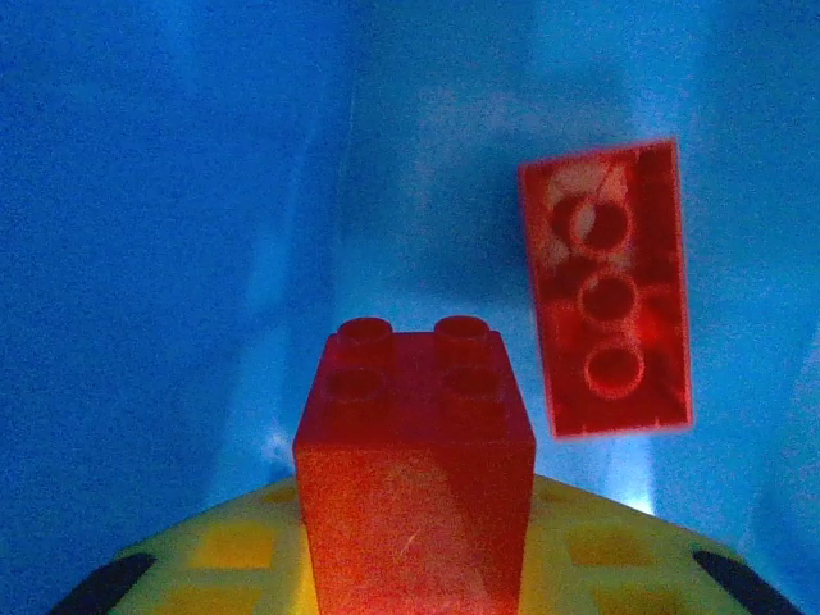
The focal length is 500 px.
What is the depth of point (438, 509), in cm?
6.7
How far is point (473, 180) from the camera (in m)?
0.129
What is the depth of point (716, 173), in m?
0.121
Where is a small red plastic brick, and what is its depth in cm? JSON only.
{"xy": [414, 447], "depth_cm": 6.3}
